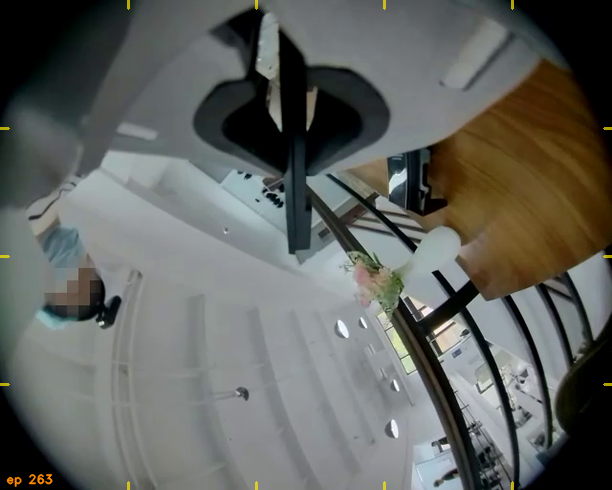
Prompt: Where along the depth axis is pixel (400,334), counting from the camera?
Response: 45.4 centimeters

